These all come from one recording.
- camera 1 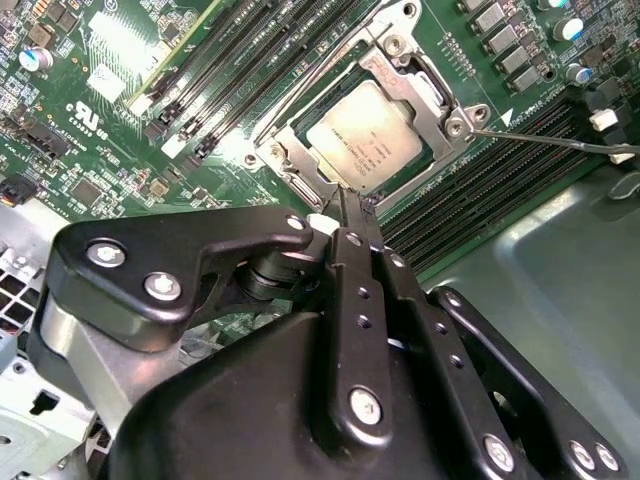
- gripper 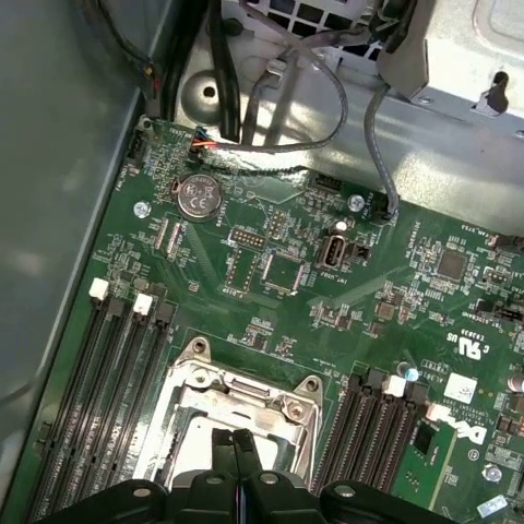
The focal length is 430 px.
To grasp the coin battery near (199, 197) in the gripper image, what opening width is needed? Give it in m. 0.021 m
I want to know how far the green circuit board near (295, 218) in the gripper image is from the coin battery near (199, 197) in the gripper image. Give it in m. 0.046 m
